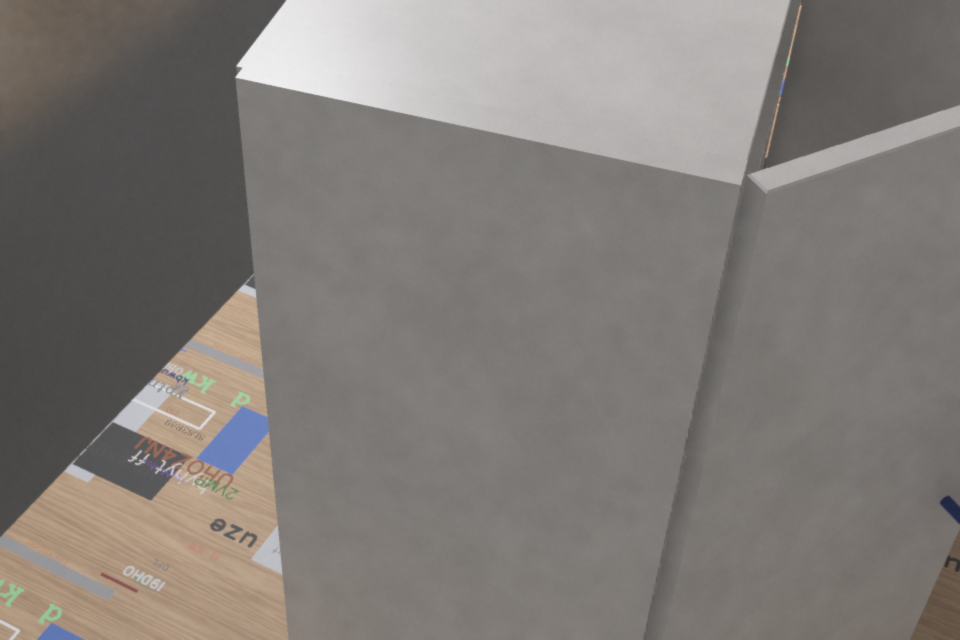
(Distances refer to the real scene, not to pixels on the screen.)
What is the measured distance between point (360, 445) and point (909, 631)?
457mm

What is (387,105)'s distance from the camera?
0.613 metres

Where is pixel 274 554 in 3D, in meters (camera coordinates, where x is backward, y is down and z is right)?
(-1.043, 0.173, -0.151)

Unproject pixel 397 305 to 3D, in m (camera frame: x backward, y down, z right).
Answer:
(-0.689, -0.007, -0.040)

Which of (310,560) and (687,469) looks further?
(310,560)

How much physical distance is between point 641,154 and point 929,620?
578mm

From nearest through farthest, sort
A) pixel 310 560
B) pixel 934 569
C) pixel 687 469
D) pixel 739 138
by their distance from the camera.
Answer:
pixel 739 138 < pixel 687 469 < pixel 310 560 < pixel 934 569

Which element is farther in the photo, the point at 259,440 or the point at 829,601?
the point at 259,440

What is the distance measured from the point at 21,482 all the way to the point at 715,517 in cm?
88.2

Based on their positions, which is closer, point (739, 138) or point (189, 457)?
point (739, 138)

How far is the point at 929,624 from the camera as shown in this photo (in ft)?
3.354

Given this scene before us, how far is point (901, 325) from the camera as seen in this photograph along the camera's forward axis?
70.7 centimetres

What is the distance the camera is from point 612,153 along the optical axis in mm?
595

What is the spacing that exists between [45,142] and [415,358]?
66.9cm

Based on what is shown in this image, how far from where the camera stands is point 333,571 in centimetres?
86.0

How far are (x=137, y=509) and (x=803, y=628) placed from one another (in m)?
0.496

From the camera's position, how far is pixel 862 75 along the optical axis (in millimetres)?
1021

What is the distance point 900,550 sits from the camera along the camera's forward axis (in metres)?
0.894

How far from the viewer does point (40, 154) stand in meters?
1.252

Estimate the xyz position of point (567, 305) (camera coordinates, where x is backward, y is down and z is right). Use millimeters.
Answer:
(-656, -7, 41)

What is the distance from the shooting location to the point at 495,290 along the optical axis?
0.663 metres

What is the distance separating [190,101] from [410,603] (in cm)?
74.6

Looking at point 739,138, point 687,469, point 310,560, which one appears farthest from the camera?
point 310,560
